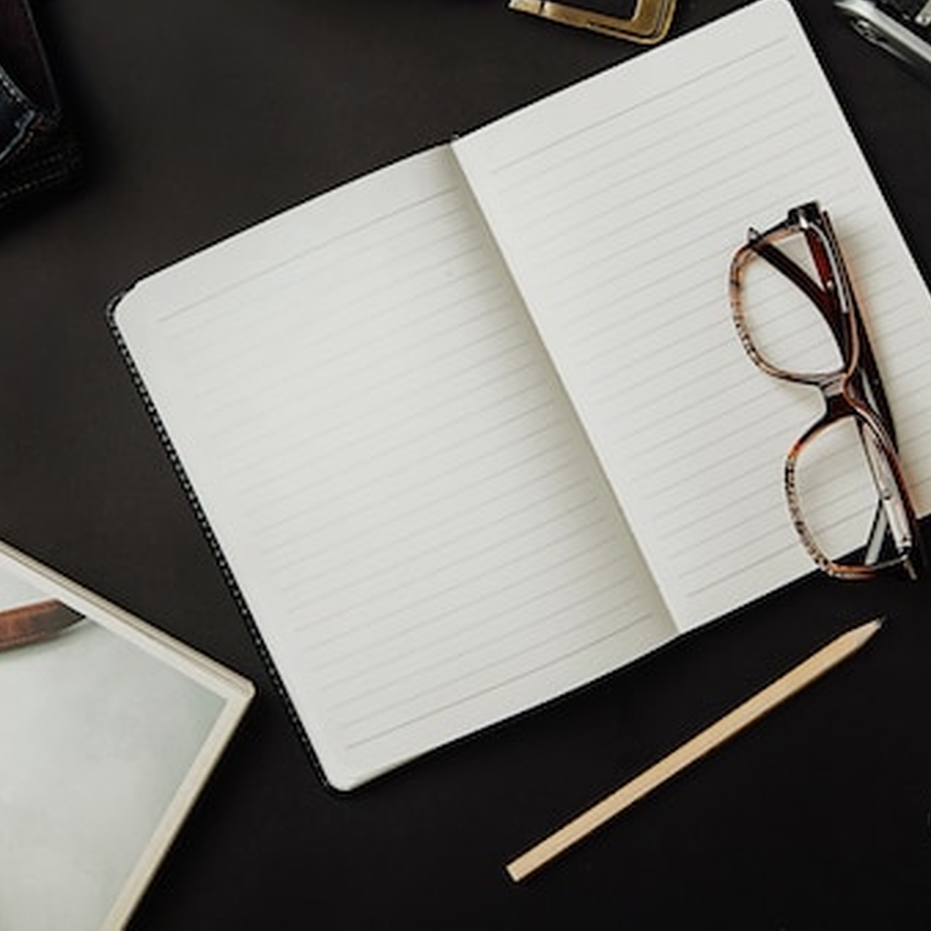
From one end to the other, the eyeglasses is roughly 0.14 metres.
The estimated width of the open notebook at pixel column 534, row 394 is 0.28 metres.
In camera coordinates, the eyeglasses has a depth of 0.80 metres.
